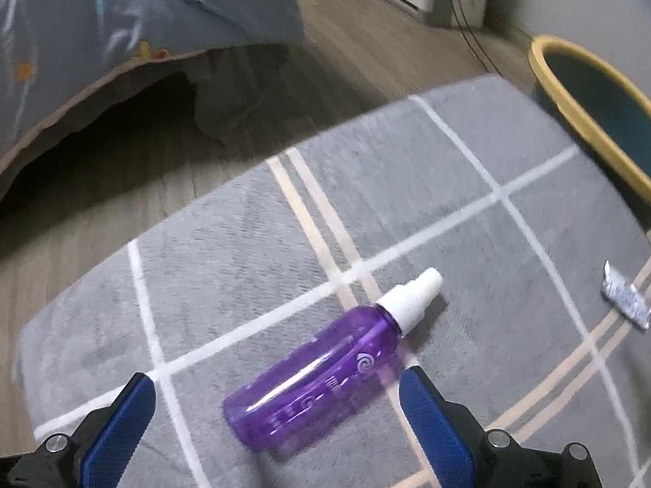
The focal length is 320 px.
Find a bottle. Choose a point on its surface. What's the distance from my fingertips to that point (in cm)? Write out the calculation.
Where the fingertips would meet: at (278, 369), depth ≈ 13.1 cm
Bottle: at (297, 392), depth ≈ 13.6 cm
Ahead = object depth − fingertip depth = 13.6 − 13.1 = 0.5 cm
Right of the fingertips ≈ 0.8 cm
Down from the fingertips ≈ 1.2 cm
Distance = √(ahead² + right² + down²) = √(0.5² + 0.8² + 1.2²) = 1.5 cm
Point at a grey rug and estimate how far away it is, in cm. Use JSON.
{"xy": [460, 180], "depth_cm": 18.4}
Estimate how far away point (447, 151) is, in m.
0.193
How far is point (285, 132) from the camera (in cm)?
53.2
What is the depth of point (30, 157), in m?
0.479
